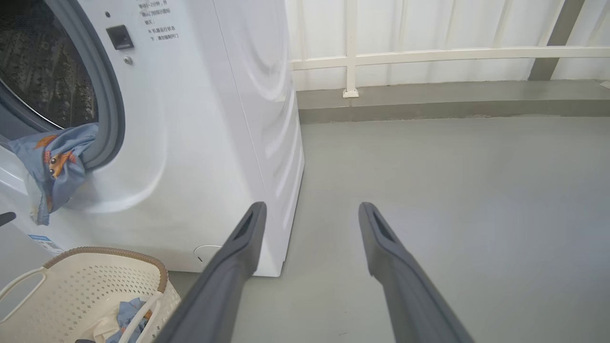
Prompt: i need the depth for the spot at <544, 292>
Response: The depth is 38.6 cm.

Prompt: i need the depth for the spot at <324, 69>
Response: The depth is 99.8 cm.

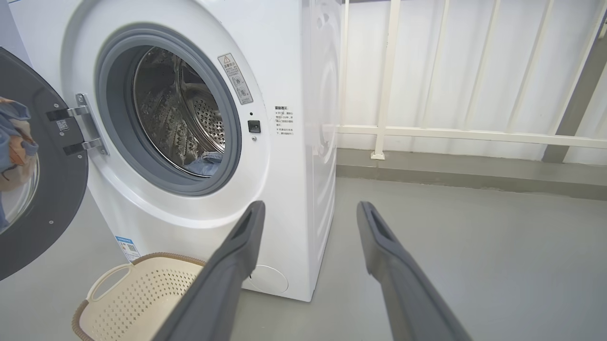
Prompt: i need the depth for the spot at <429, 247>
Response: The depth is 71.0 cm.

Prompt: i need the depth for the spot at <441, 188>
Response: The depth is 99.3 cm.

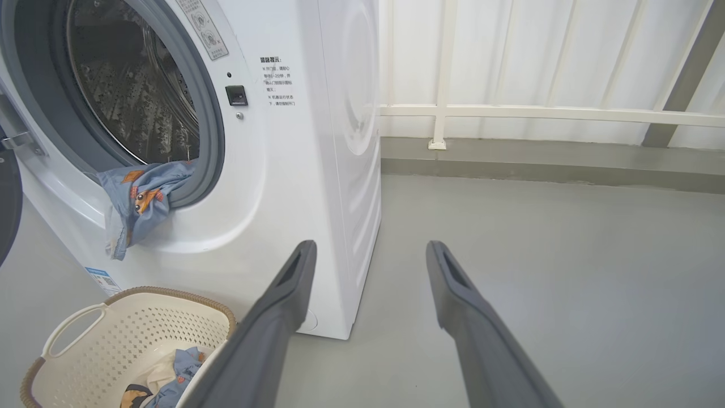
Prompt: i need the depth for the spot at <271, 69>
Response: The depth is 25.9 cm.

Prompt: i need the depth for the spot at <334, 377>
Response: The depth is 47.2 cm.

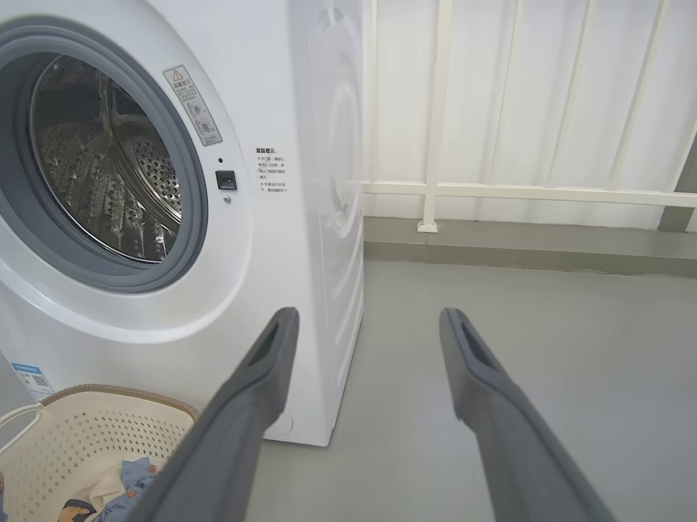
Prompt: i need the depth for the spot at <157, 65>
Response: The depth is 34.6 cm.

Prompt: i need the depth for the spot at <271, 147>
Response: The depth is 34.9 cm.

